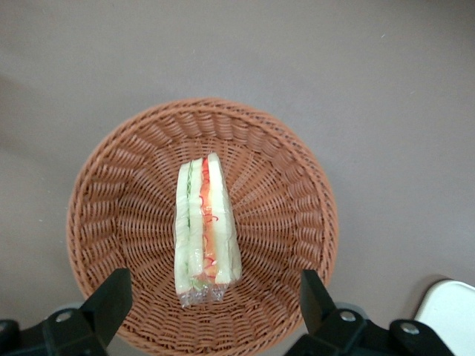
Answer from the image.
Q: gripper pushed 0.3m where it points... still short of the round reddish-brown basket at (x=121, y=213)?
A: nope
Q: Where does the round reddish-brown basket sit, left or right, with respect to the gripper?
A: left
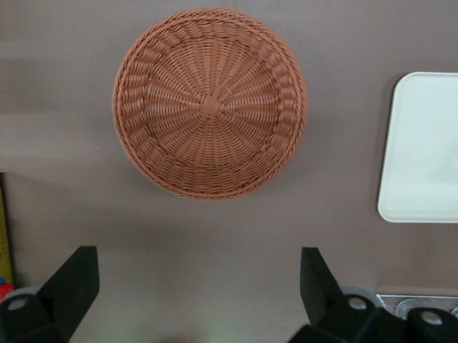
Q: gripper pushed 0.2m where it points... still short of the round reddish-brown basket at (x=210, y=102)?
A: yep
